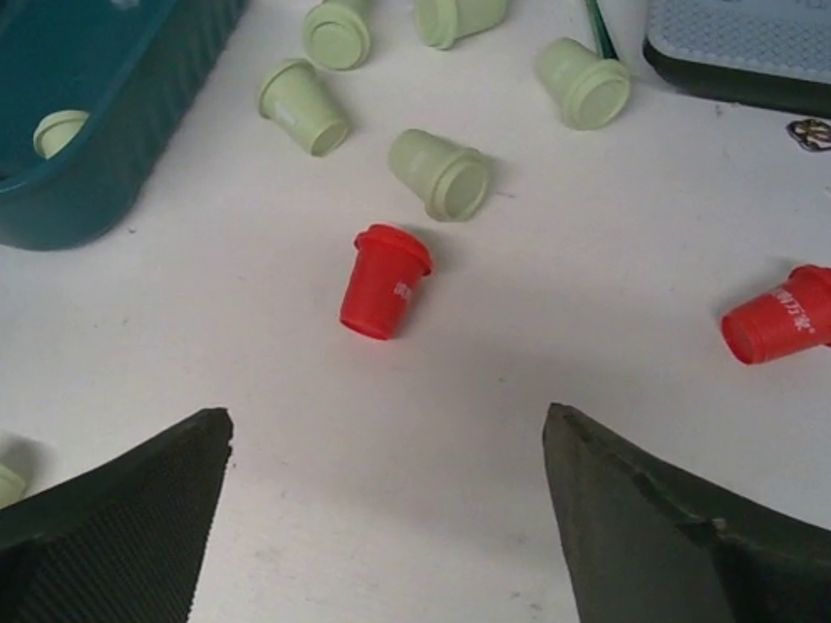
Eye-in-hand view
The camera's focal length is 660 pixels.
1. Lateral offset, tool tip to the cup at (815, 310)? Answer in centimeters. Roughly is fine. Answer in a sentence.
The left/right displacement of the cup at (815, 310) relative to the tool tip is 18 centimeters right.
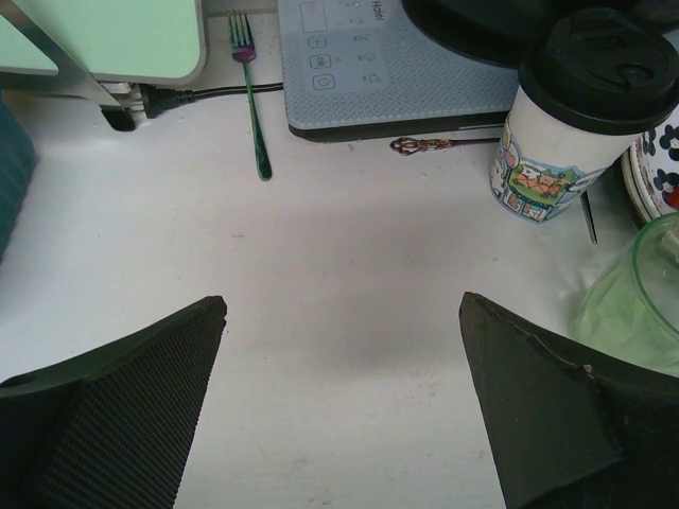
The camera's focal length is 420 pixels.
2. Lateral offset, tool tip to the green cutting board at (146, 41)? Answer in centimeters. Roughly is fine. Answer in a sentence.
The left/right displacement of the green cutting board at (146, 41) relative to the tool tip is 15 centimeters left.
